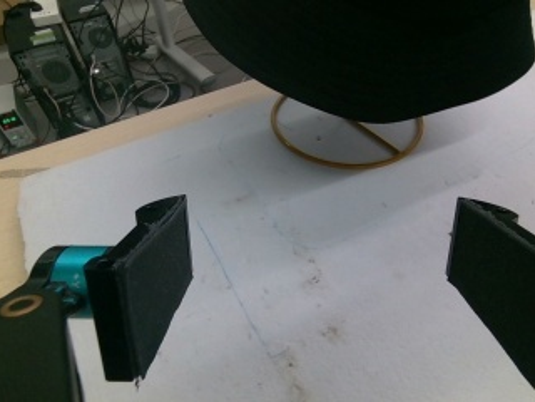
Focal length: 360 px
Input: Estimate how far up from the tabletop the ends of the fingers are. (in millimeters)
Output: 149
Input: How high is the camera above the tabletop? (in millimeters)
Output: 240
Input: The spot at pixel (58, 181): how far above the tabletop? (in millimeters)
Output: 0
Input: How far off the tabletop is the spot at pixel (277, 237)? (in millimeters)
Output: 0
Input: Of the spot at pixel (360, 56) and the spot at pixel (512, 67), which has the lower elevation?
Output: spot at pixel (512, 67)
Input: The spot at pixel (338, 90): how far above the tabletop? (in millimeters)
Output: 103
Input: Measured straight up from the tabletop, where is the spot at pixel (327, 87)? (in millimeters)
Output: 105
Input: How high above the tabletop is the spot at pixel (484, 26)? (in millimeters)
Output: 128
